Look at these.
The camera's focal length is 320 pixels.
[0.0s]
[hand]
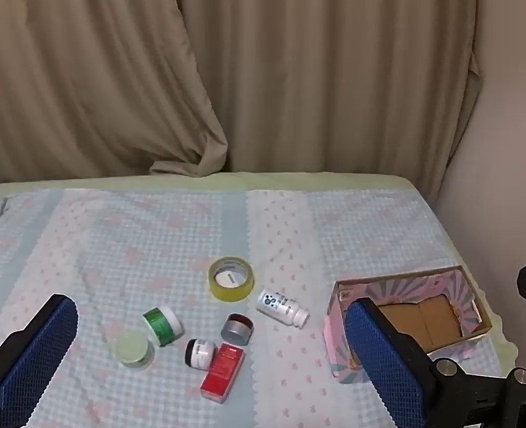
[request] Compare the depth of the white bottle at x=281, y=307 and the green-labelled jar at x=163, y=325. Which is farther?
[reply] white bottle
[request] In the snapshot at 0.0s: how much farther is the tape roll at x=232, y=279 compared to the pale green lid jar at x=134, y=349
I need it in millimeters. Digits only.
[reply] 177
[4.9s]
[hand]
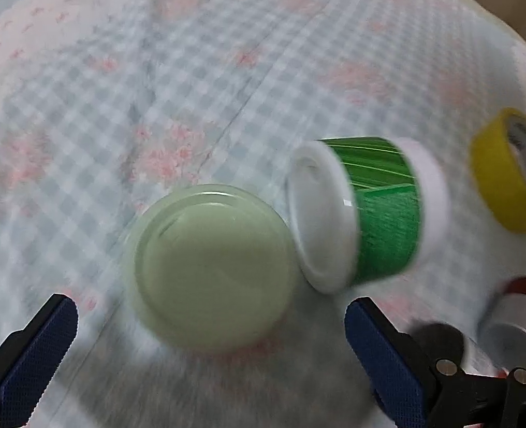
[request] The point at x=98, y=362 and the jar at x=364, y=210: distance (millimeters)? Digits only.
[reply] 119
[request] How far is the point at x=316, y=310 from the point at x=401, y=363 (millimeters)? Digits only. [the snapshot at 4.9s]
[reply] 63
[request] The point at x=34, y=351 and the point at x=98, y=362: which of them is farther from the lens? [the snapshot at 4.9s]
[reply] point at x=98, y=362
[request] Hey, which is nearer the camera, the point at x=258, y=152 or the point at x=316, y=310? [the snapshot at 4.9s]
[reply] point at x=316, y=310
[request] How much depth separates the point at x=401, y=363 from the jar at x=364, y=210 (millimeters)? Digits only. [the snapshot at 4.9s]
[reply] 31
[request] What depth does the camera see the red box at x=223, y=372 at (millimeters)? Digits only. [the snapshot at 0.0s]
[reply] 480
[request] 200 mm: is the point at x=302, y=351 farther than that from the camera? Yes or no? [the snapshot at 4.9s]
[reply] no
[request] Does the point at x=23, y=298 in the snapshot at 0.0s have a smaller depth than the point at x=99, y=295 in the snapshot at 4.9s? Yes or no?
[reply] no
